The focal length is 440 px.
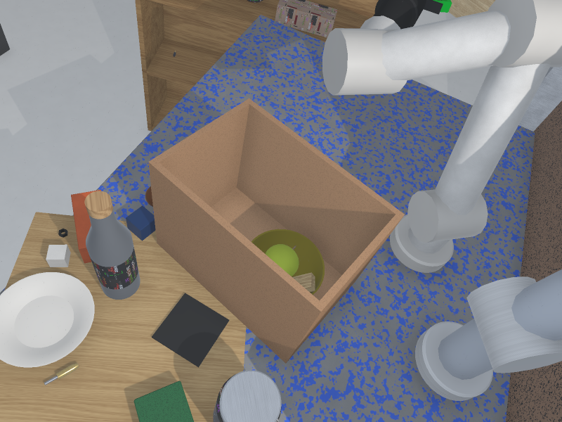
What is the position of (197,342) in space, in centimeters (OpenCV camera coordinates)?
(-13.0, 20.3, 67.7)

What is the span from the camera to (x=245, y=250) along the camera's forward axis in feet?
1.791

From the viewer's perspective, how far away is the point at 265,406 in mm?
542

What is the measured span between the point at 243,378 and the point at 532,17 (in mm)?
557

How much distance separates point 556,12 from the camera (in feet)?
1.677

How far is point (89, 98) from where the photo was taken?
6.604ft

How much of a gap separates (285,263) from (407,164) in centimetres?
44.2

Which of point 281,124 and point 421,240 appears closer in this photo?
point 281,124

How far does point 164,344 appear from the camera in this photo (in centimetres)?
66.6

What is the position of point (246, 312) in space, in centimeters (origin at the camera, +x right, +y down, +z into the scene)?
(-5.4, 15.6, 67.2)

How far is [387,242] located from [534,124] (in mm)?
1187

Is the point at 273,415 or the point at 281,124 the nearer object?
the point at 273,415

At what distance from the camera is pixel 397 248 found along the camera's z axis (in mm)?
824

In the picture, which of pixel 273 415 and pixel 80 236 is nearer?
pixel 273 415

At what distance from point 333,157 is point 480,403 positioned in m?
0.540

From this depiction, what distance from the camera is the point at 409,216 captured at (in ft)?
2.605

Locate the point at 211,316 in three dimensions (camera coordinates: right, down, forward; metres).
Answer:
(-0.113, 0.170, 0.703)

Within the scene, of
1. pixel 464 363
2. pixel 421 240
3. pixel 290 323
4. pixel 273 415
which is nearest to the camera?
pixel 273 415

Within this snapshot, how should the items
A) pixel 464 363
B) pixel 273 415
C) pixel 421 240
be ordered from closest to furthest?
pixel 273 415 → pixel 464 363 → pixel 421 240

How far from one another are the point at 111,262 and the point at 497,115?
569 mm

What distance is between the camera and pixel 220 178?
0.773m

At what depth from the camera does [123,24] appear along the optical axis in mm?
2352

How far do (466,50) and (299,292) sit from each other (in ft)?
1.230
